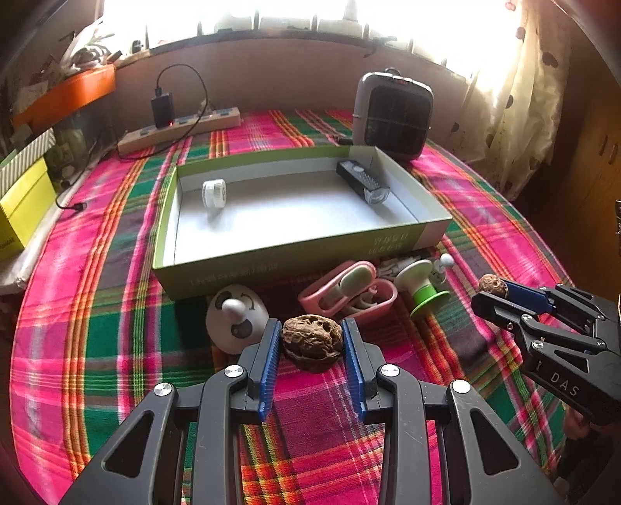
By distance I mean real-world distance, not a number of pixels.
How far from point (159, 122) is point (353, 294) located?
1.519 feet

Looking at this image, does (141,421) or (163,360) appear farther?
(163,360)

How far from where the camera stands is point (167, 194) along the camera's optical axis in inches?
6.75

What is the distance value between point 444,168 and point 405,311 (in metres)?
0.33

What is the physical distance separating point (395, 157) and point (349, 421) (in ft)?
1.12

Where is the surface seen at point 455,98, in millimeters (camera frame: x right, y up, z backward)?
(478, 546, -537)

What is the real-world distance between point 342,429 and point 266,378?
0.07 metres

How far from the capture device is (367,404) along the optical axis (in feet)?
0.21

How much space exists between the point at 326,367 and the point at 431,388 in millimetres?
48

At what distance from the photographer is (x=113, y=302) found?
5.56 inches

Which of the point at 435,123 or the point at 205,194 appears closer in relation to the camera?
the point at 205,194

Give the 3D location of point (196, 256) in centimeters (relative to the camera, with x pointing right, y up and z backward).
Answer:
(-9.0, 0.6, -17.5)

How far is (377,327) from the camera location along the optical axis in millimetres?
153

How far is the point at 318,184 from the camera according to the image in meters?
0.25

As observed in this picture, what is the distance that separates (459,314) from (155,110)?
0.54m

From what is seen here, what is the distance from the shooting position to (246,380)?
7.3 cm

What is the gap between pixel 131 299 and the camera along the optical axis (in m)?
0.15

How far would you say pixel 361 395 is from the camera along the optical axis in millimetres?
69

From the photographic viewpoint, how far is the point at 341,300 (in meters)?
0.14

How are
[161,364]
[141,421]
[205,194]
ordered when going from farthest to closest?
[205,194], [161,364], [141,421]

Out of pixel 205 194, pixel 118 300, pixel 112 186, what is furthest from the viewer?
pixel 112 186

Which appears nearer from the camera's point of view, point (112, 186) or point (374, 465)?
point (374, 465)

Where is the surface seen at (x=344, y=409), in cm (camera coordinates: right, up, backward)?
(2.0, -8.2, -11.7)
